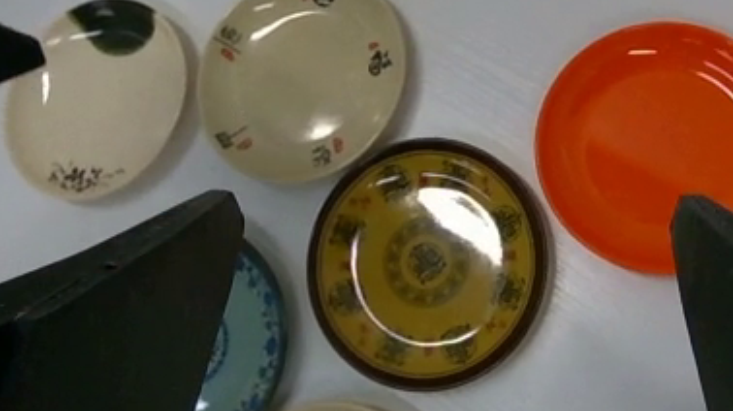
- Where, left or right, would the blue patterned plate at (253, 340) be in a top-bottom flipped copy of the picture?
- left
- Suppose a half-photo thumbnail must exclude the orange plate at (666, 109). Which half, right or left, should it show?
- left
